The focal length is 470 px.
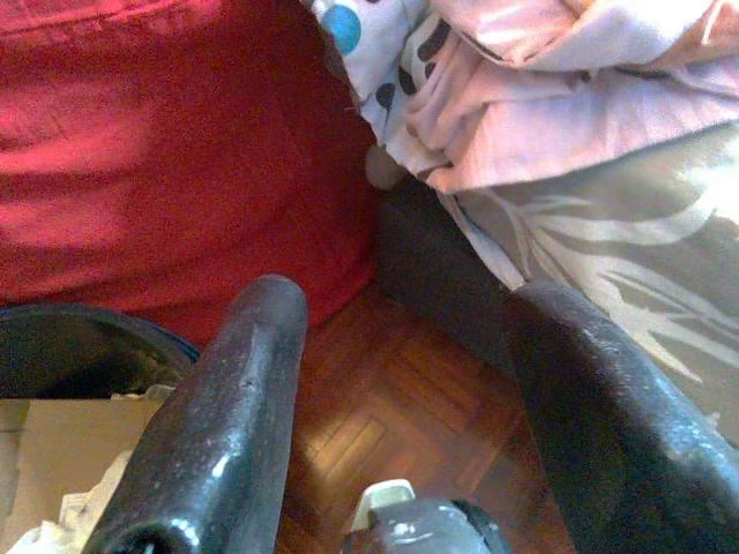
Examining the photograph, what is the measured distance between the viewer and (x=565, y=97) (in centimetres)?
24.0

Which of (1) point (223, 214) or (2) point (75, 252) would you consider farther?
(1) point (223, 214)

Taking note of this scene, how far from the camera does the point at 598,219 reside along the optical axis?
0.289 metres

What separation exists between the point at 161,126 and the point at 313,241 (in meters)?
0.232

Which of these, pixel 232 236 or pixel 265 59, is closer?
pixel 265 59

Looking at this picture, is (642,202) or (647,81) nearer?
(647,81)

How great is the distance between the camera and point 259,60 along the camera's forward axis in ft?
1.112

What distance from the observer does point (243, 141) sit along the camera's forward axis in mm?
371

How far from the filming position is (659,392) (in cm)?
6.1

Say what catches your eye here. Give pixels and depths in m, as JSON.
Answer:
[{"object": "wooden floor", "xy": [381, 428], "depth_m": 0.581}]

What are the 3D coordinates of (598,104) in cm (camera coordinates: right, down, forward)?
(12.1, -9.1, 24.2)

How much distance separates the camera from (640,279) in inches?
11.80

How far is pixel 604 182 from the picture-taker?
0.895ft

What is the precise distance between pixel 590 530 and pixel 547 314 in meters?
0.034

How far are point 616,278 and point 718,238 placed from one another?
0.066m

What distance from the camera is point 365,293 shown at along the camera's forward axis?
65.2 cm

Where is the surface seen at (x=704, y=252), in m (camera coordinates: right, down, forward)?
(0.192, -0.014, 0.263)

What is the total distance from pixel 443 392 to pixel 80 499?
40.3 cm
